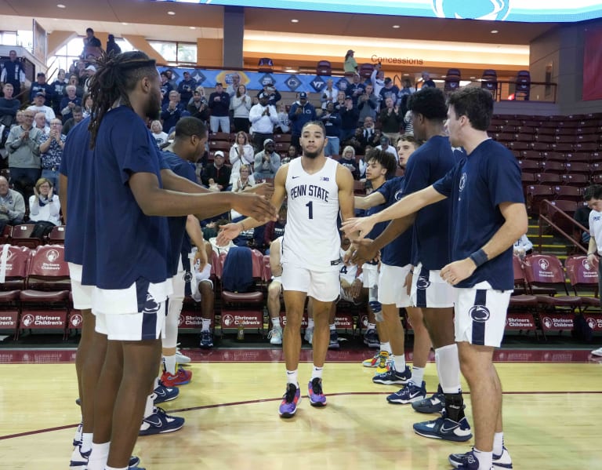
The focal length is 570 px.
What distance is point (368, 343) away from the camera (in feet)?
22.5

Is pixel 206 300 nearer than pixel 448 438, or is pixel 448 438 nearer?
pixel 448 438

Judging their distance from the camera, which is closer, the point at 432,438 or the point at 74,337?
the point at 432,438

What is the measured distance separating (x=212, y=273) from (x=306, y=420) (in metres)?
3.62

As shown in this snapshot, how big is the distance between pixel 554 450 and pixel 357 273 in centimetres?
392

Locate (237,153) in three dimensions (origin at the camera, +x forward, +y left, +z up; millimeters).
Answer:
(11383, 1268, 1618)

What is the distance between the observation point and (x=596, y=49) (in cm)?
2008

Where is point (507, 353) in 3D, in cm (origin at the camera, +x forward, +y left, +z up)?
(662, -238, -137)

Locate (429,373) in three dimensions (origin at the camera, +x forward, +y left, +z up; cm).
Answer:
(579, -129, -139)

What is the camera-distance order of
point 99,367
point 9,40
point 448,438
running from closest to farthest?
point 99,367 → point 448,438 → point 9,40

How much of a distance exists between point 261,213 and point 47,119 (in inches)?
419

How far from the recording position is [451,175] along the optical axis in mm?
3412

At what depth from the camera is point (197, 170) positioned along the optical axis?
37.4 ft

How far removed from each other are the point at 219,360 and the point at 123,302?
3690 mm

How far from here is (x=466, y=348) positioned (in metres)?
3.03

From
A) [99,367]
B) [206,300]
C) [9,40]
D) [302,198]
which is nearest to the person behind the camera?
[99,367]

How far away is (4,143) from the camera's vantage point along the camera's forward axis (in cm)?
1102

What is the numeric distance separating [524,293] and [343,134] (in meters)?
7.15

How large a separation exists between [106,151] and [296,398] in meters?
2.56

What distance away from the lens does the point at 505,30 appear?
2142 cm

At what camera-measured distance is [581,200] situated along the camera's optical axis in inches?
521

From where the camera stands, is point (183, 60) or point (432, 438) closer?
point (432, 438)

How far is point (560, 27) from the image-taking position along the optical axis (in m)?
20.8
